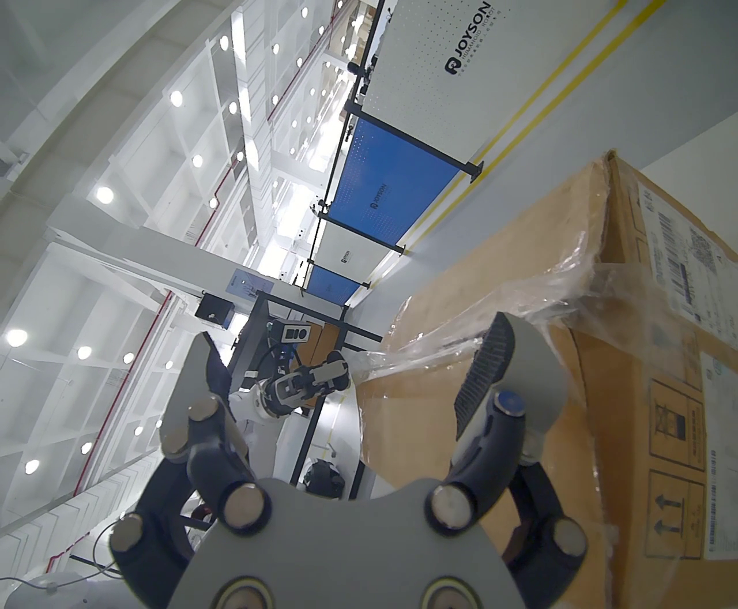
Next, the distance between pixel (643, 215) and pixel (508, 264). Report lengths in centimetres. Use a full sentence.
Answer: Pixel (643, 215) and pixel (508, 264) are 7.8 cm apart.
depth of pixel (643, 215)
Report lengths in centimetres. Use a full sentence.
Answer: The distance from the camera to pixel (643, 215) is 12.7 cm.
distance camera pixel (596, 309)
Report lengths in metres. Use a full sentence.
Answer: Relative to the camera, pixel (596, 309) sits at a depth of 0.113 m.
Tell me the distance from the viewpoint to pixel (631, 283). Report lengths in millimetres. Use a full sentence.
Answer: Seen from the camera, pixel (631, 283) lies at a depth of 109 mm.
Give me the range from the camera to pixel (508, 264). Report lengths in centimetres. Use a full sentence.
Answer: Pixel (508, 264) lies at roughly 19.1 cm from the camera.
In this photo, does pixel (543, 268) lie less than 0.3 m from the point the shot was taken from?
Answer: Yes
